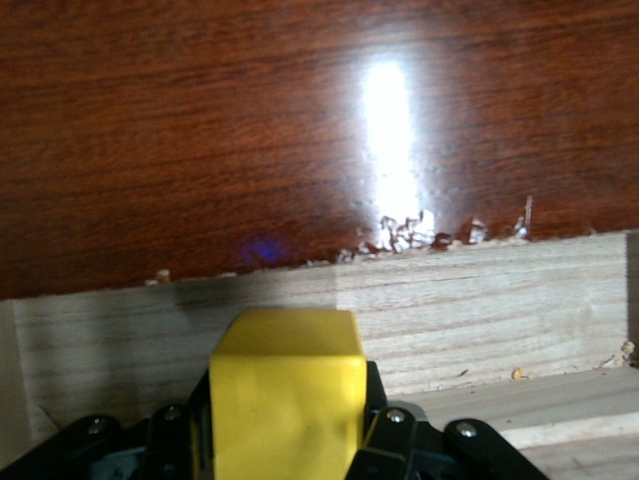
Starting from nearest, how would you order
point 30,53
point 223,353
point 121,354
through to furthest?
point 30,53 < point 223,353 < point 121,354

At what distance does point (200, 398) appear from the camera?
126 millimetres

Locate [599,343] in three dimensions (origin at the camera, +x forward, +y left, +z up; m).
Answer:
(0.196, -0.142, -0.052)

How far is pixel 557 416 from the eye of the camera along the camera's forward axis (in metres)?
0.16

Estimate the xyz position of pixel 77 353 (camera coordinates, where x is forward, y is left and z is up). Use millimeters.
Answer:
(171, 110, -50)

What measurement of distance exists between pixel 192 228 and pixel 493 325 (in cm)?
15.8

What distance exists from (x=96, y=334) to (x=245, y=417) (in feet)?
0.31

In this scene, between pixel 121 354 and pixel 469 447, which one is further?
pixel 121 354

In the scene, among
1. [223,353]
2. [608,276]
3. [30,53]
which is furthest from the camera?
[608,276]

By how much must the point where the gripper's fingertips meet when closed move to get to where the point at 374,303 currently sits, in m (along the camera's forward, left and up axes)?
(0.019, -0.036, 0.031)

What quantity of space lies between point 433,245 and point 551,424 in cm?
11.7

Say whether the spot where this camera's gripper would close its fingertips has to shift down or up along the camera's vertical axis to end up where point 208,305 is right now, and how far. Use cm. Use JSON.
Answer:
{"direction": "up", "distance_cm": 3.1}

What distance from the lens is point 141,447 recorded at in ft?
0.35

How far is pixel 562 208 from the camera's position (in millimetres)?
97

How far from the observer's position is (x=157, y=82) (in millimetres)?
88

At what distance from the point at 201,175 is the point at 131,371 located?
4.99 inches

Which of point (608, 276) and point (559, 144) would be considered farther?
point (608, 276)

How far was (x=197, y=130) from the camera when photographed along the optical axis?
0.09 meters

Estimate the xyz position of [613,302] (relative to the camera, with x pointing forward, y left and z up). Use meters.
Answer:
(0.195, -0.149, -0.031)

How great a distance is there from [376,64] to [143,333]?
15.0cm

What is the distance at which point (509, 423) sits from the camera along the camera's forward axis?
0.521ft

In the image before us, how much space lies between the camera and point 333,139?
92 mm

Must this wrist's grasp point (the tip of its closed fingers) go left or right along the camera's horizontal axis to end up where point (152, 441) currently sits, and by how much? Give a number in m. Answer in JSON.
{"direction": "left", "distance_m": 0.035}

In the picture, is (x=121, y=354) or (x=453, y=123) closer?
(x=453, y=123)

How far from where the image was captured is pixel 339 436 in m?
0.12

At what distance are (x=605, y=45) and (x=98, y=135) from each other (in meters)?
0.13

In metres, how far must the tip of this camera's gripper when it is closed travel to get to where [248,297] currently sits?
0.04
